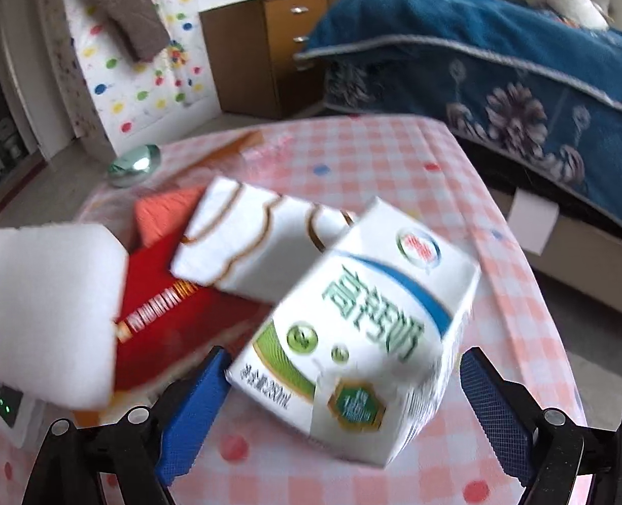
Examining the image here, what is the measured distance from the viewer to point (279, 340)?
0.350ft

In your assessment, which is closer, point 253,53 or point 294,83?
point 253,53

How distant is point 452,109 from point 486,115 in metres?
0.053

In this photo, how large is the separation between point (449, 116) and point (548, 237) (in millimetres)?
259

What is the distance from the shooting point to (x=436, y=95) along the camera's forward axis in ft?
1.293

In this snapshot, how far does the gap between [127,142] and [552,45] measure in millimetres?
1479

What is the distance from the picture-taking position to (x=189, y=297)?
0.494ft

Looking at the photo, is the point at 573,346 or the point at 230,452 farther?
the point at 573,346

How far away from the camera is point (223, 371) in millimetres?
105

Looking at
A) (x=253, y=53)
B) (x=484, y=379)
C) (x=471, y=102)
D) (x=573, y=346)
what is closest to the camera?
(x=484, y=379)

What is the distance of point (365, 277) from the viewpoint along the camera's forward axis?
12.2 centimetres

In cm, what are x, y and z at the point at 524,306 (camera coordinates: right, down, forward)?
(13.0, 3.2, 15.7)

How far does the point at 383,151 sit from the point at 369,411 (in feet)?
0.801

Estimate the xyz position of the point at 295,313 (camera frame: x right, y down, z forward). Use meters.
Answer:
(-0.006, 0.022, 0.112)

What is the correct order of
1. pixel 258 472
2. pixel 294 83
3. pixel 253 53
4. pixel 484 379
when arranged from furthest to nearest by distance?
1. pixel 294 83
2. pixel 253 53
3. pixel 258 472
4. pixel 484 379

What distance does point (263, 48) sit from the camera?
108.6 cm

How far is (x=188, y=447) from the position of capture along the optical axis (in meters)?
0.074

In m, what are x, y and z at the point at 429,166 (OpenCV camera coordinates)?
(0.104, -0.079, 0.258)

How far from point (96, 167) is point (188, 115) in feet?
2.156

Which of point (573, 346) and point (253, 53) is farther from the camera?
point (253, 53)

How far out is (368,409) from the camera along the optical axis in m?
0.096

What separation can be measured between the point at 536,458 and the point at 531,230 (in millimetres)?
494

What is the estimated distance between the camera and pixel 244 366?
0.101m
